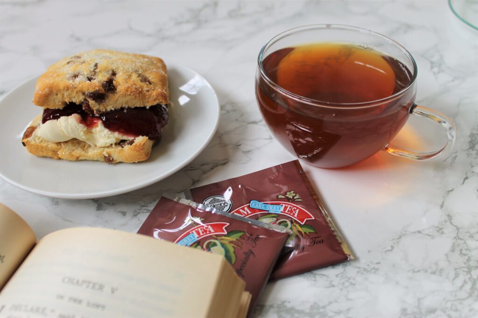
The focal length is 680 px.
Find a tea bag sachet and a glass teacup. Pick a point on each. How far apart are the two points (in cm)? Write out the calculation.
Tea bag sachet: pixel (284, 211), depth ≈ 36.0 cm
Glass teacup: pixel (340, 94), depth ≈ 37.3 cm
Offset across the image ≈ 7.1 cm
Depth offset = 37.3 - 36.0 = 1.3 cm
Distance = sqrt(offset across the image^2 + depth offset^2) = sqrt(7.1^2 + 1.3^2) = 7.2 cm
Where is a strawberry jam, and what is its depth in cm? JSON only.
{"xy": [118, 119], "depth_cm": 39.0}
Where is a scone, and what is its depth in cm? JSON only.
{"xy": [100, 107], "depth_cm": 38.7}
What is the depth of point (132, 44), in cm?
52.0
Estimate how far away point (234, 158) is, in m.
0.403
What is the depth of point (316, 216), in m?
0.357
